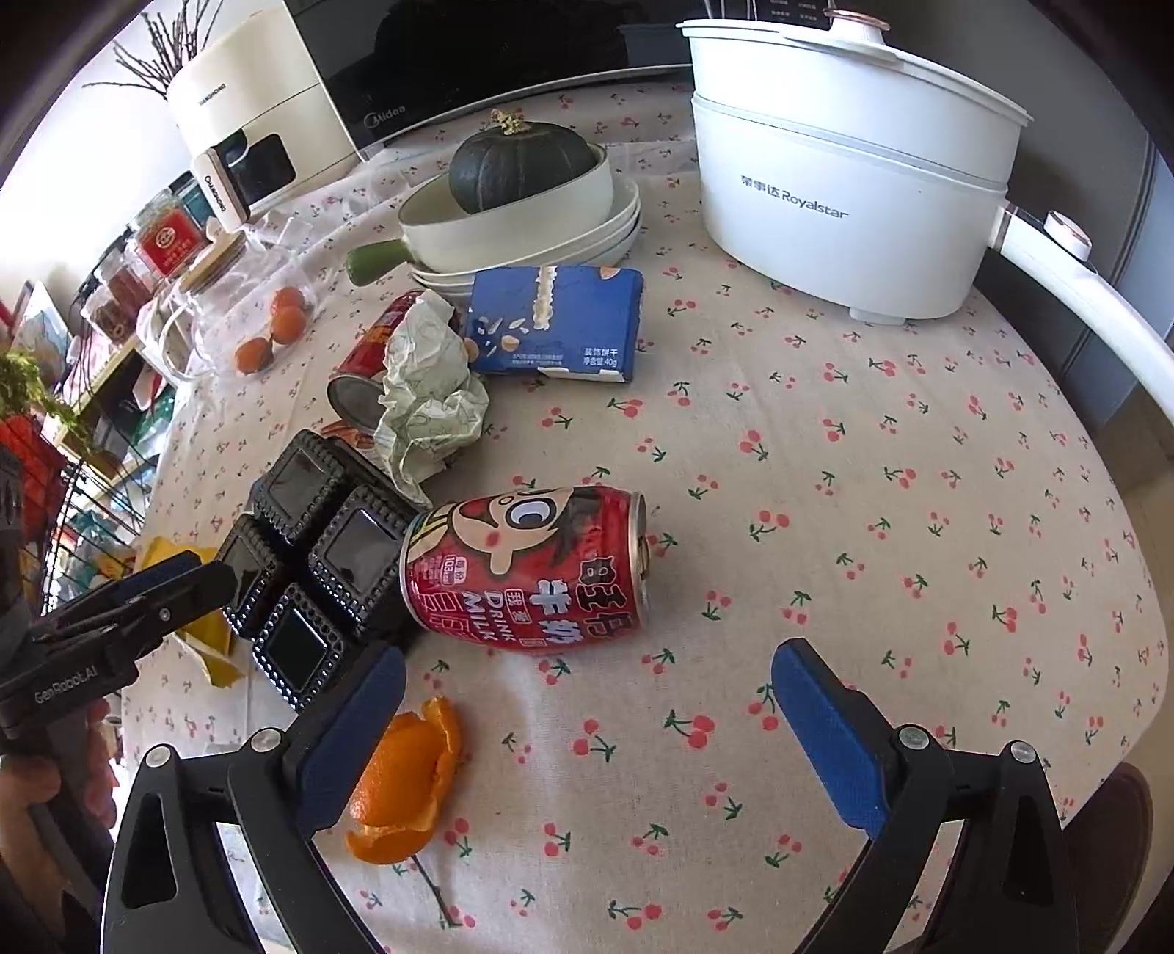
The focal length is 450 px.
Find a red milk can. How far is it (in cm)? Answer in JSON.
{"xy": [529, 569], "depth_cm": 13.9}
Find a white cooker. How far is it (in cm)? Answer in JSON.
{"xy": [852, 169], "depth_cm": 14.5}
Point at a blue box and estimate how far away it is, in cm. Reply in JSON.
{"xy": [555, 323], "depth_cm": 21.2}
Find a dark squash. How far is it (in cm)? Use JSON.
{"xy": [518, 166], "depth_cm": 21.1}
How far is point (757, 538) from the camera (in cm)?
17.6
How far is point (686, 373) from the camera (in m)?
0.23
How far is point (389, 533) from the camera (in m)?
0.17
